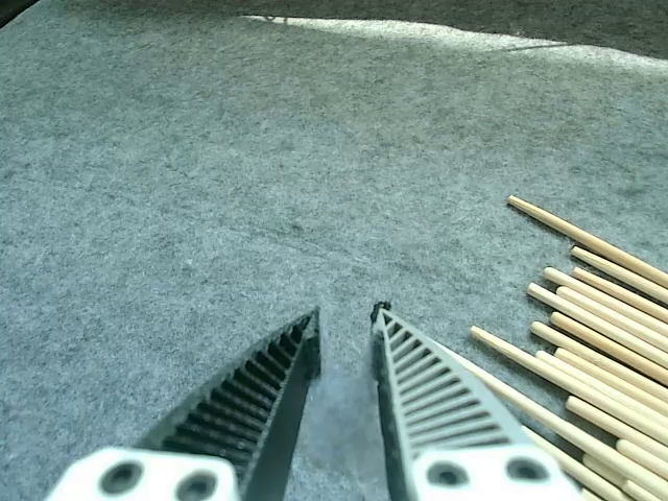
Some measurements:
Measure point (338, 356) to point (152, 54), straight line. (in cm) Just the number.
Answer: 29
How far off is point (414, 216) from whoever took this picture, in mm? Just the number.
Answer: 250
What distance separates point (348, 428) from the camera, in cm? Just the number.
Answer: 19
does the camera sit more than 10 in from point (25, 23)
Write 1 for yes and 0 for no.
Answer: 1
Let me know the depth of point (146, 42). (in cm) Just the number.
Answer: 38
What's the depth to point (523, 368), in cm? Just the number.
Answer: 20
